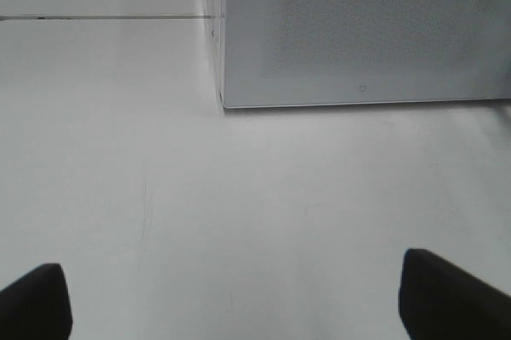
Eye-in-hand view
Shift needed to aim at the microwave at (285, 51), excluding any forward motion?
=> Right 5.9 centimetres / up 4.4 centimetres
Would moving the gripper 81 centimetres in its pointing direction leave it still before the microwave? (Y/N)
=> N
